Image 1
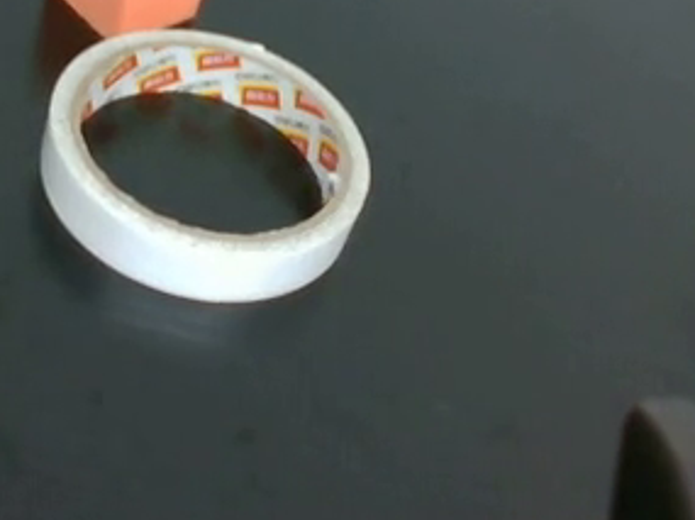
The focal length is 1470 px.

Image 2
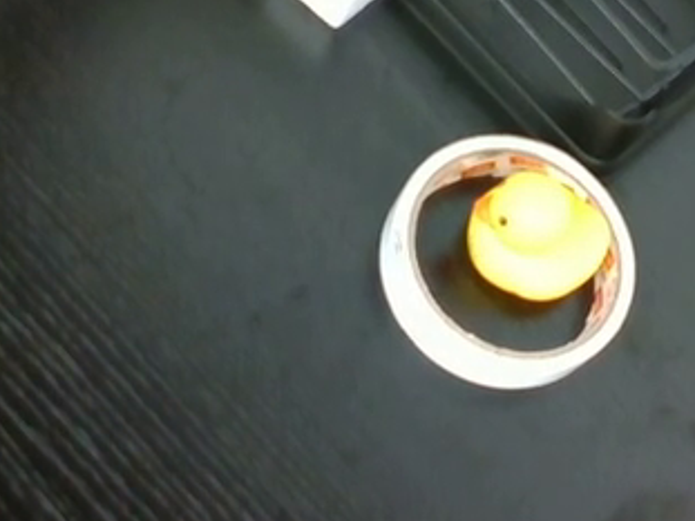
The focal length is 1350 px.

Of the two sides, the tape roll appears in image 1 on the left.
